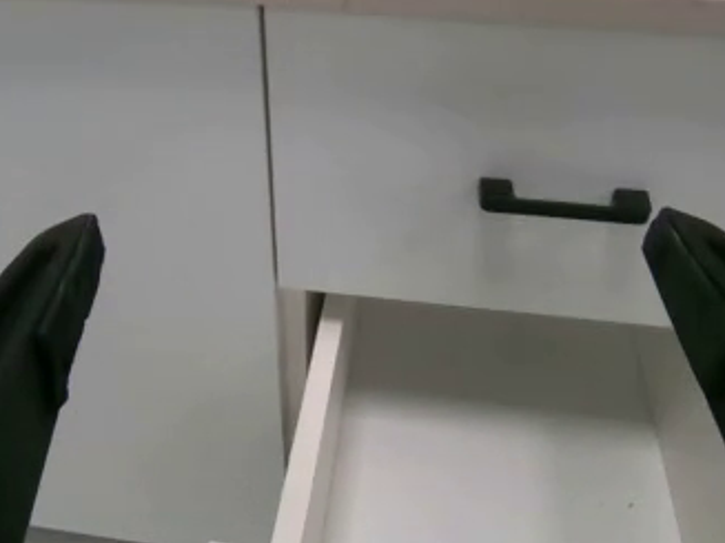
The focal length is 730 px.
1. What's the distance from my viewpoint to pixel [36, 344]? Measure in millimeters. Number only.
98
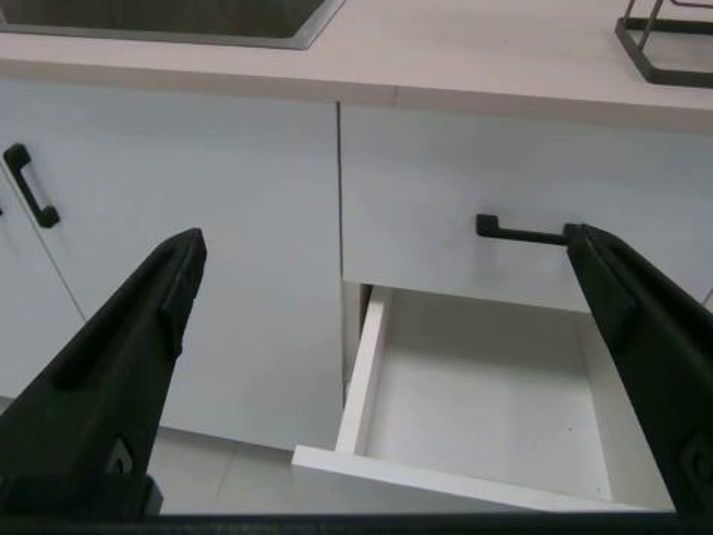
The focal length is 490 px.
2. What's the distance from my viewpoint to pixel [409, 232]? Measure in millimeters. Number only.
496
